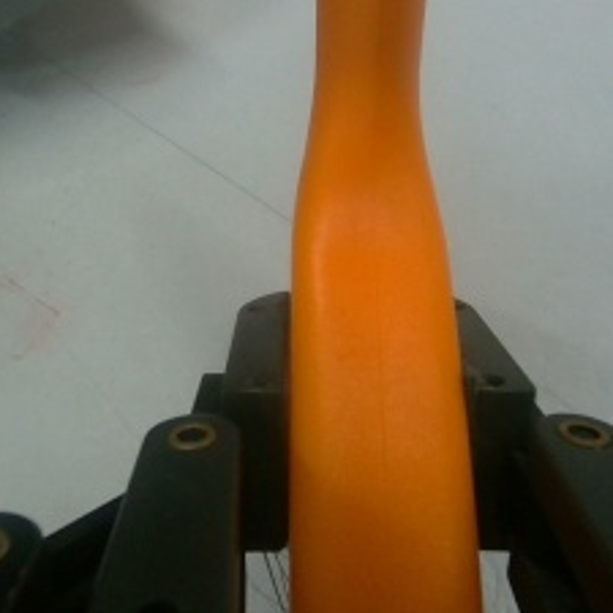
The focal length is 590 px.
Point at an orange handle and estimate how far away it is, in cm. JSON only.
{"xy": [385, 568], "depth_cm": 6.8}
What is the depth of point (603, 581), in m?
0.052
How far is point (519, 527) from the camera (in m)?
0.076
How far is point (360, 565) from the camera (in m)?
0.068
